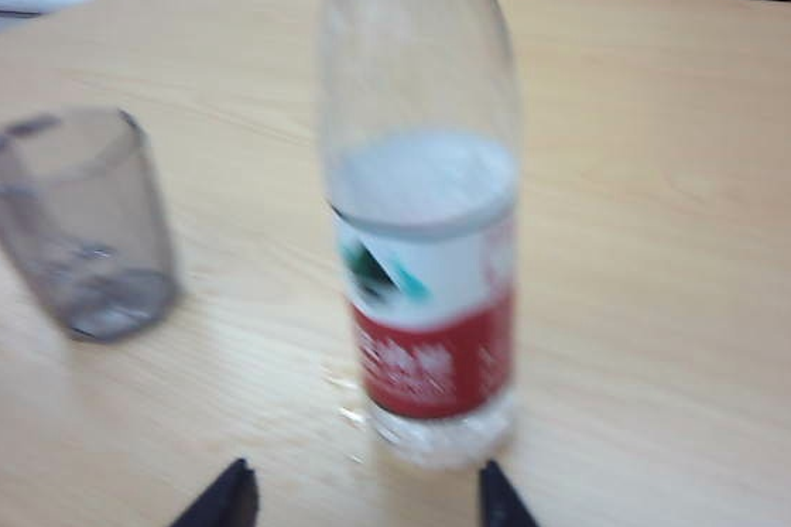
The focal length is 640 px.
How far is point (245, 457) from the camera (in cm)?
28.0
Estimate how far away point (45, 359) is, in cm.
33.8
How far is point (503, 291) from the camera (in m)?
0.219
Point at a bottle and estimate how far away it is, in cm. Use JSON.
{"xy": [420, 99], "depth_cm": 17.6}
